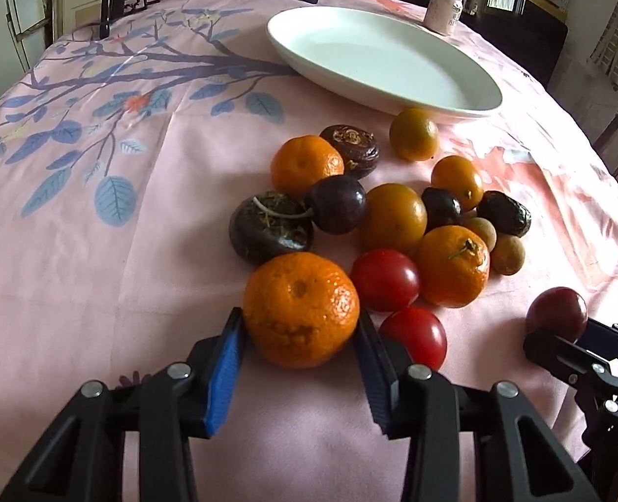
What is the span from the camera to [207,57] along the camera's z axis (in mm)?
251

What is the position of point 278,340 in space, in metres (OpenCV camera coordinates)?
(-0.010, 0.030, 0.099)

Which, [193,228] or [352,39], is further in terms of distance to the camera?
[352,39]

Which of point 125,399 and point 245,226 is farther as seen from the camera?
point 245,226

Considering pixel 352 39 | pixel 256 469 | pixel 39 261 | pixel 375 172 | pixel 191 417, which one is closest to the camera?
pixel 191 417

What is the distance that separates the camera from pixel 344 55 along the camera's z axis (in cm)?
27.0

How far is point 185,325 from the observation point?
0.124m

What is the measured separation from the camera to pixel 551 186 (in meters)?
0.218

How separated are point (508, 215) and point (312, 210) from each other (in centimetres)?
12.2

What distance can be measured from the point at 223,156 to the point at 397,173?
0.114 metres

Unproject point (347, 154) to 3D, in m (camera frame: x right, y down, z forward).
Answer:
(0.023, -0.056, 0.170)

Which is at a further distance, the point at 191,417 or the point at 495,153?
the point at 495,153

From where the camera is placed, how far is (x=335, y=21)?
1.000 feet

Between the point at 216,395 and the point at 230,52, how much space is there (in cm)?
31.3

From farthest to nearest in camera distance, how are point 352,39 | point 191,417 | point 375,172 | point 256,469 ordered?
point 352,39, point 375,172, point 256,469, point 191,417

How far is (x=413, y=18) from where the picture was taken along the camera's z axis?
1.513 ft

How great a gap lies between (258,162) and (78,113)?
0.188 metres

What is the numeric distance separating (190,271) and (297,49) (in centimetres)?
24.8

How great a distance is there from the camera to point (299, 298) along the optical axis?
103 mm

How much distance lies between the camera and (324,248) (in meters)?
0.153

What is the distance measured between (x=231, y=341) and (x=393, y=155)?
17.0 cm

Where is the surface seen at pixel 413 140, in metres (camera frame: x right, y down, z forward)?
(0.070, -0.073, 0.183)

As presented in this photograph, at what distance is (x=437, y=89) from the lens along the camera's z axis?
266 mm
